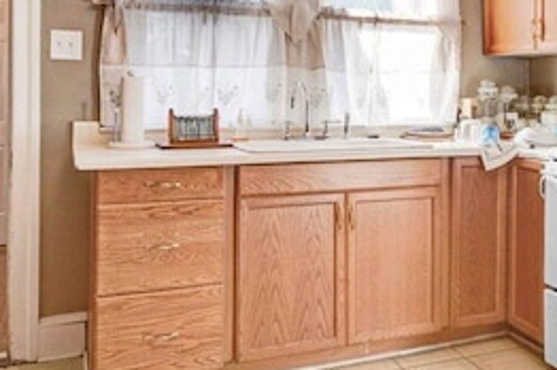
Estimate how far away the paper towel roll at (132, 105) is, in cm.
262.9
